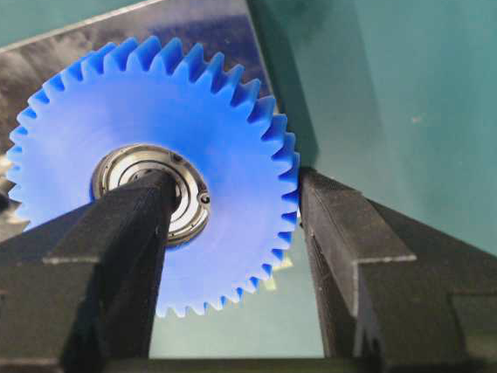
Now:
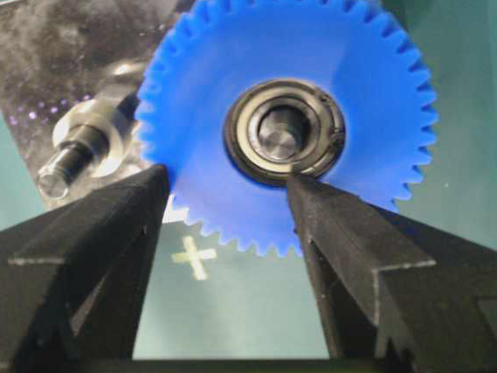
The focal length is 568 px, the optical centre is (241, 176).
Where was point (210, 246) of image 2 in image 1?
hidden
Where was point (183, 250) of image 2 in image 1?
hidden
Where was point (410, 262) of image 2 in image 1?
on the gripper
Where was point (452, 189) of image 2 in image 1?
hidden
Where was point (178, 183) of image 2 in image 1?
hidden
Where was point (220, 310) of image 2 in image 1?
[159, 350]
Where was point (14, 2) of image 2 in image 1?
out of view
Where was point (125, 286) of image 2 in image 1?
on the gripper
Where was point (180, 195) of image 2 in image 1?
hidden
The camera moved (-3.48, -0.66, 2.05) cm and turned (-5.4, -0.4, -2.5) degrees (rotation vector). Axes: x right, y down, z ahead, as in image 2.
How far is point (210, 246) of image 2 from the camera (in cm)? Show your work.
Same point in image 1: hidden, so can't triangulate
Estimated depth ≈ 27.6 cm
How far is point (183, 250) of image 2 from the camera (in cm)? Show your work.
Same point in image 1: hidden, so can't triangulate
Estimated depth ≈ 27.9 cm
